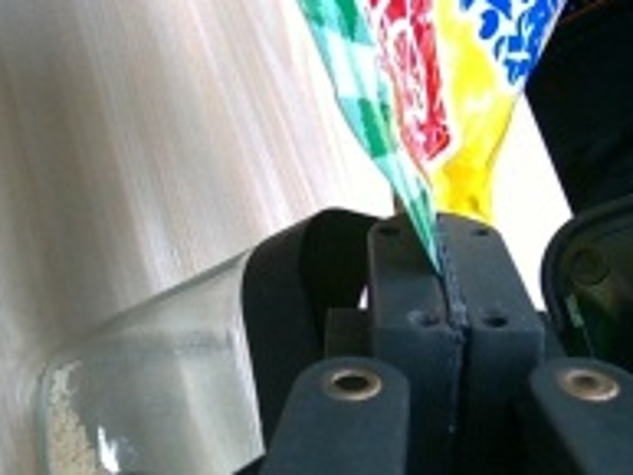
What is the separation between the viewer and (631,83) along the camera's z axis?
74.72 inches

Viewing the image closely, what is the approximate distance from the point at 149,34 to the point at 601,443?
210 millimetres

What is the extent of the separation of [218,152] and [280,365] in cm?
16.1

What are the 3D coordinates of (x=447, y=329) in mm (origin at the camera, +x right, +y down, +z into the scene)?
(15, 10, 79)

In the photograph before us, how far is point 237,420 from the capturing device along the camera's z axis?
0.20m

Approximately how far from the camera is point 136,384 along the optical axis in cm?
18.1

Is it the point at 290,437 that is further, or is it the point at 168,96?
the point at 168,96

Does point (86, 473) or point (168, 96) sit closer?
point (86, 473)

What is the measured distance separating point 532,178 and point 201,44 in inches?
13.09

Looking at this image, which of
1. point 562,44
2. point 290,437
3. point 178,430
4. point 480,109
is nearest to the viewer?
point 290,437

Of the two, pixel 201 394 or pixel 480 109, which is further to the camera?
pixel 201 394

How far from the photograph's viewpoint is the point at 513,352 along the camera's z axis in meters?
0.08

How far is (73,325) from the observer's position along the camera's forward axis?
175 mm

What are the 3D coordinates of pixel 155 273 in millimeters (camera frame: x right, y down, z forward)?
(-44, 10, 201)

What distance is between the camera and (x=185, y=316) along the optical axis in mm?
193

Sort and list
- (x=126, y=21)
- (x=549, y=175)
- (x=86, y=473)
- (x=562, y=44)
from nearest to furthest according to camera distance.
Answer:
(x=86, y=473)
(x=126, y=21)
(x=549, y=175)
(x=562, y=44)

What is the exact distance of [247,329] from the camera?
95 mm

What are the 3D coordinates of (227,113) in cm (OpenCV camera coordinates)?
(-3.1, -4.4, 25.5)

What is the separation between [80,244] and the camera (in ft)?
0.61

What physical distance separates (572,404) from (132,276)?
0.482ft

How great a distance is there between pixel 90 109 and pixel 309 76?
0.415 ft

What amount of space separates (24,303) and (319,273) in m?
0.10

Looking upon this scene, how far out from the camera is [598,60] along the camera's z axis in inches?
78.96
